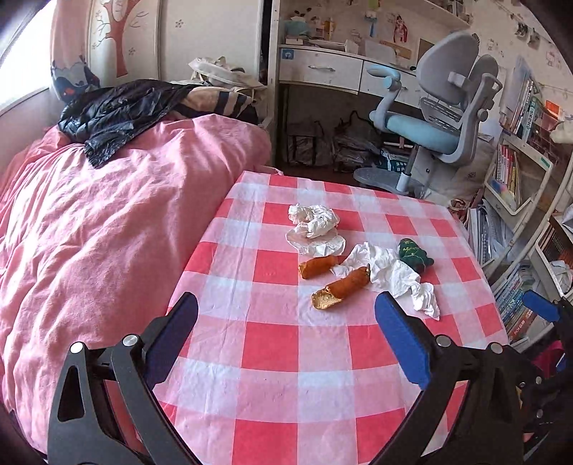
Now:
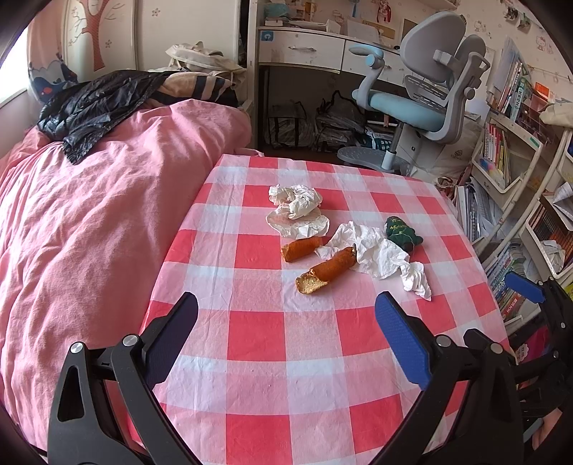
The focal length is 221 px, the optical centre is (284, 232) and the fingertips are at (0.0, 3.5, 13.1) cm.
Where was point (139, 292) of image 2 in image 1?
[157, 297]
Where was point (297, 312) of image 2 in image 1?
[311, 326]
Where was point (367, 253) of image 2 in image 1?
[380, 273]
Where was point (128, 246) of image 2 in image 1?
[148, 252]
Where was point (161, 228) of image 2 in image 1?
[182, 237]
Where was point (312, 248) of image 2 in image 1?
[328, 267]
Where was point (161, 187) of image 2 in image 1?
[183, 198]
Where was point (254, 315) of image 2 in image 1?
[269, 327]
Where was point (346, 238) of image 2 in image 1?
[361, 258]
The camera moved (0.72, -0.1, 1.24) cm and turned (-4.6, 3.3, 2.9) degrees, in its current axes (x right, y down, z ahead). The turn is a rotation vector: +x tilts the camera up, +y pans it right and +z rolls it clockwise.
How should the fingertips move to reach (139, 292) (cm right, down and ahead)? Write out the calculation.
Same point in image 1: (157, 297)
Lens distortion: too large to triangulate
Depth ≈ 20.3 cm
Right of the camera ≈ -16.4 cm
Down from the camera ≈ 6.7 cm
From the fingertips = (right, down, depth) − fingertips = (-16.4, 6.7, 20.3) − (0.0, 3.5, 13.1) = (-16.4, 3.2, 7.2) cm
Between the fingers? no
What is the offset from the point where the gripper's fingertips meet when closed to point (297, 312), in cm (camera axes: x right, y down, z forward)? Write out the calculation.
Same point in image 1: (311, 326)
Lens distortion: small
Without the rotation = (311, 326) rotated by (4.6, -3.3, -2.9) degrees = (302, 304)
Disparity in y = 304 − 312 = -8 px, too small to triangulate
Depth ≈ 21.9 cm
Right of the camera ≈ 1.3 cm
Down from the camera ≈ 8.3 cm
From the fingertips = (right, down, depth) − fingertips = (1.3, 8.3, 21.9) − (0.0, 3.5, 13.1) = (1.3, 4.8, 8.8) cm
Between the fingers? no
